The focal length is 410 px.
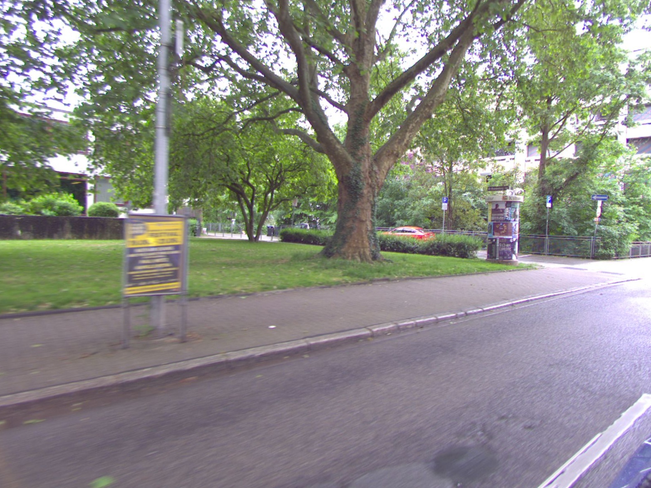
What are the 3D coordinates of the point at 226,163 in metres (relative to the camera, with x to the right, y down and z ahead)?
(-5.66, -4.45, 23.52)

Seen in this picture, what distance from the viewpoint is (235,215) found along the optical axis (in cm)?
5089

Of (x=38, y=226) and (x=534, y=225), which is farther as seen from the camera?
(x=534, y=225)

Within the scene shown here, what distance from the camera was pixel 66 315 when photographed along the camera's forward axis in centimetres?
599

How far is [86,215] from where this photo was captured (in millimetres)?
24792

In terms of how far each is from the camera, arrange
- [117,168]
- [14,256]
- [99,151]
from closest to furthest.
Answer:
[14,256]
[99,151]
[117,168]

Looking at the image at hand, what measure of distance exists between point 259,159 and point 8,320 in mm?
19918

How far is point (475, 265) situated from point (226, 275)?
29.0ft

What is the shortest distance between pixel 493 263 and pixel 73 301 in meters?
13.8

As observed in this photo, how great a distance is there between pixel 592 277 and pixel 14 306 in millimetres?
15826

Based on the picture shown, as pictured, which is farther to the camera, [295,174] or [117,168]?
[295,174]

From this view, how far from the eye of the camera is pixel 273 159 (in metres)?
28.9

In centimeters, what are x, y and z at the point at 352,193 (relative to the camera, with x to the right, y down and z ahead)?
(82, -151, 1274)

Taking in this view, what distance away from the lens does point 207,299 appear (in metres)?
7.59

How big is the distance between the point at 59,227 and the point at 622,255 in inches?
1298

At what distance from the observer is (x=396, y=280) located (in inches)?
430

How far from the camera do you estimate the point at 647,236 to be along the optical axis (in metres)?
28.5

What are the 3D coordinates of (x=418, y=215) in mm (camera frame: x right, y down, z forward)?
(7151, -2148, 31864)

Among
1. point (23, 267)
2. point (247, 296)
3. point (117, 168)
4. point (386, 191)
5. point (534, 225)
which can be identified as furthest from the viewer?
point (386, 191)

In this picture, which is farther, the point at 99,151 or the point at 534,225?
the point at 534,225

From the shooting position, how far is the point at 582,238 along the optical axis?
26.8 metres

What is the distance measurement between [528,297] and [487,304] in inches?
68.1

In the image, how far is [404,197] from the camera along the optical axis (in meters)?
35.4
